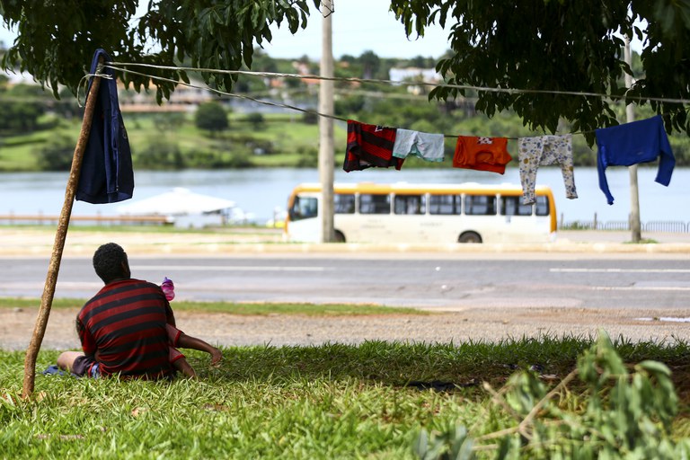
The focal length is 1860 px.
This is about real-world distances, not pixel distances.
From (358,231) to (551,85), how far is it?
44634mm

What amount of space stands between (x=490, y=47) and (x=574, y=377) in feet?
10.5

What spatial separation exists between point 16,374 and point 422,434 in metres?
7.83

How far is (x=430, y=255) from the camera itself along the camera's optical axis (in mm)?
44191

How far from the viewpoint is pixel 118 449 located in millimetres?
9992

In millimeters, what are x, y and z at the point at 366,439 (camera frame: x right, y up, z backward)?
(110, -1097, -9711)

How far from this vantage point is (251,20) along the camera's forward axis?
1207cm

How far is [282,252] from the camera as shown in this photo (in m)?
45.7

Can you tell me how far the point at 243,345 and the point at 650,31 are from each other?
788 cm

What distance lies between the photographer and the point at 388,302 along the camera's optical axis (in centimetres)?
2910

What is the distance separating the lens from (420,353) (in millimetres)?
15303

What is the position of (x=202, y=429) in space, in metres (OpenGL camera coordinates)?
(-0.81, -1.13, -10.51)

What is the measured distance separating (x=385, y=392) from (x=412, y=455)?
10.00 feet

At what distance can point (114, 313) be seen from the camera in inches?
501

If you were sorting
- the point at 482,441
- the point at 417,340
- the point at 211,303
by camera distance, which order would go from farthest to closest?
1. the point at 211,303
2. the point at 417,340
3. the point at 482,441

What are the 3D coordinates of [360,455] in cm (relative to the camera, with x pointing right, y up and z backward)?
(8, -112, -918)

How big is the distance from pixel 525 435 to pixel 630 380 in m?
3.06

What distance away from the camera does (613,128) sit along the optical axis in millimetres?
14566

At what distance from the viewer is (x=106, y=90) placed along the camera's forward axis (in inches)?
516

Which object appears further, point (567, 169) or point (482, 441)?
point (567, 169)

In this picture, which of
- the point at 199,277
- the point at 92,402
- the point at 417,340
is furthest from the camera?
the point at 199,277

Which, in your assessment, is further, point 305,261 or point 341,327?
point 305,261

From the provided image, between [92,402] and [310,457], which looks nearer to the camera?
[310,457]
